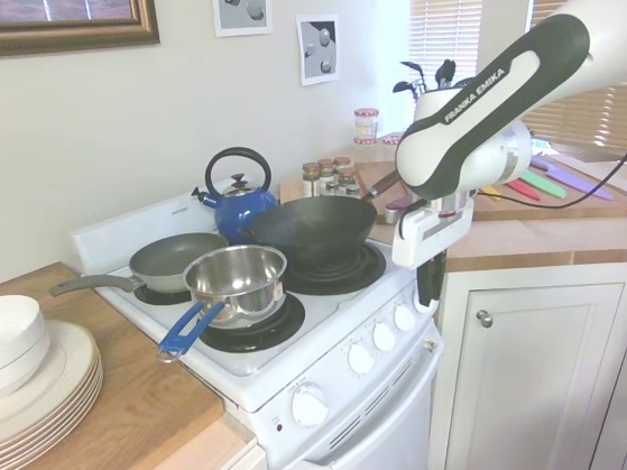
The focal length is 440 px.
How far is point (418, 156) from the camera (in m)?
0.53
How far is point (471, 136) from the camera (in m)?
0.47
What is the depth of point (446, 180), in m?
0.52
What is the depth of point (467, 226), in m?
0.76
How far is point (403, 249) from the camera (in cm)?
64.9
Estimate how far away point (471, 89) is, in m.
0.47
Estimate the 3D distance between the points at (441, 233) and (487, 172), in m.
0.17
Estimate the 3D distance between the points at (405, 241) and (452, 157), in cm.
17.9
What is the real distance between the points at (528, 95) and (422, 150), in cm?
13.1
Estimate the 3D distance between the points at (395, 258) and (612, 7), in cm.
39.2
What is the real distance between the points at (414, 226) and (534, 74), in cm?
27.3
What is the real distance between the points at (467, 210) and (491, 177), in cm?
20.2
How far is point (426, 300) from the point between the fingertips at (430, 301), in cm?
2.8
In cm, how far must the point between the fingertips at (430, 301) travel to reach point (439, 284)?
3.3
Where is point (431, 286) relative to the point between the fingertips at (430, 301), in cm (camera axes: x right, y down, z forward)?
-1.0, -3.1, -3.3
